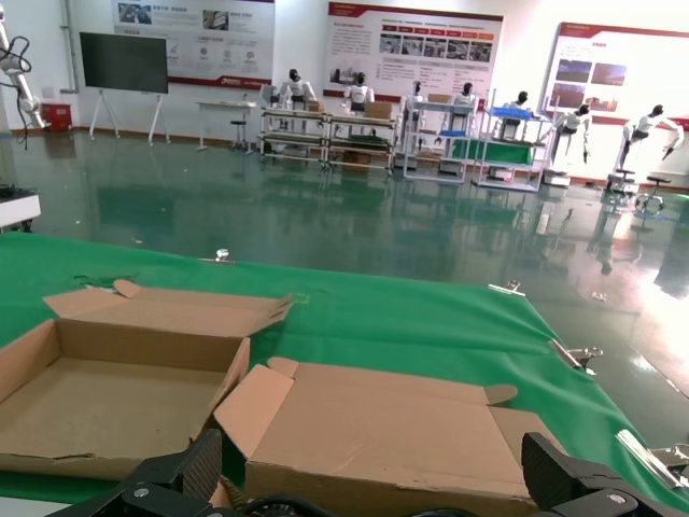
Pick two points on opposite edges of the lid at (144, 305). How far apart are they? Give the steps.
Real size ≈ 31.0 cm
Opposite edges: (48, 296), (283, 319)
Apparent size = √((283 − 48)² + (319 − 296)²) = 236 px
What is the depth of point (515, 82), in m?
5.787
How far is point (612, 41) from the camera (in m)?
5.477
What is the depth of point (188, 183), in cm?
447.5
